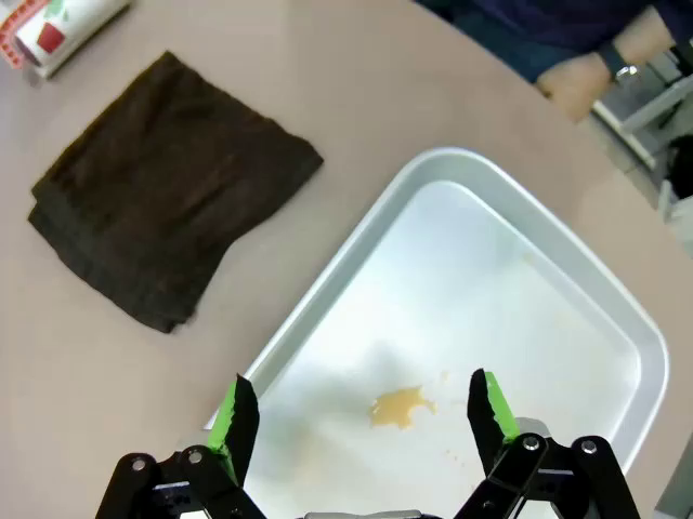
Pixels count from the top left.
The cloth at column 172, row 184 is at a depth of 239 mm.
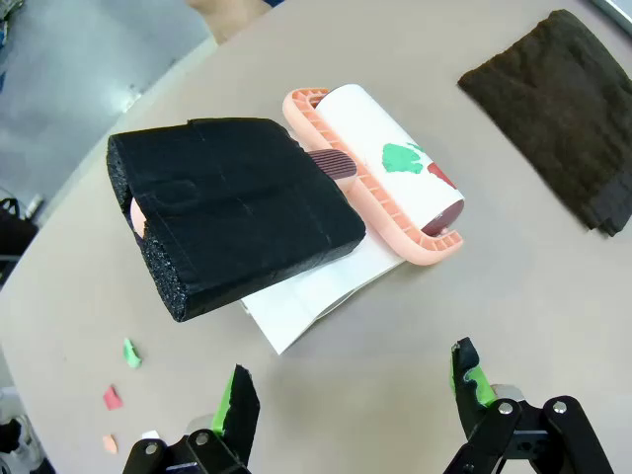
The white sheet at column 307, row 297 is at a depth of 188 mm.
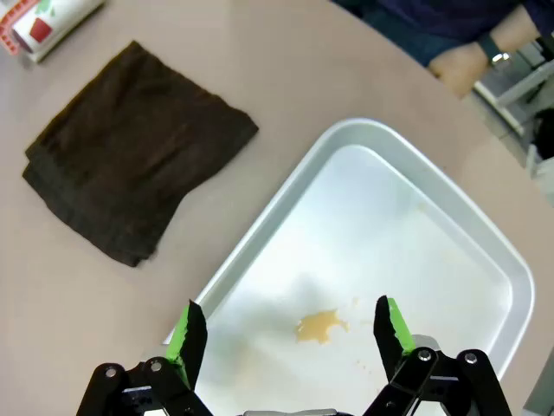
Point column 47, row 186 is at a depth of 218 mm.
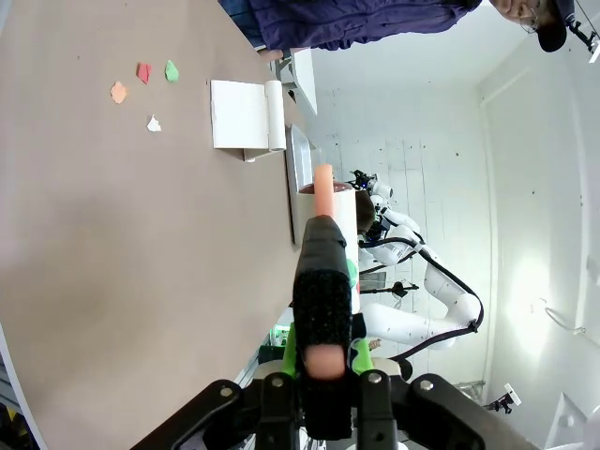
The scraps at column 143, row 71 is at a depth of 291 mm.
